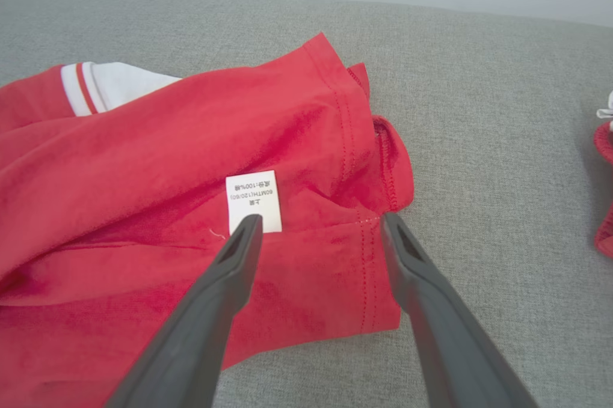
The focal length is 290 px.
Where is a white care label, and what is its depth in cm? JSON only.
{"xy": [253, 201], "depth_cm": 14.9}
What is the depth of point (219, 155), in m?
0.153
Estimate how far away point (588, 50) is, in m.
0.249
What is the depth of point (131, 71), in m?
0.185
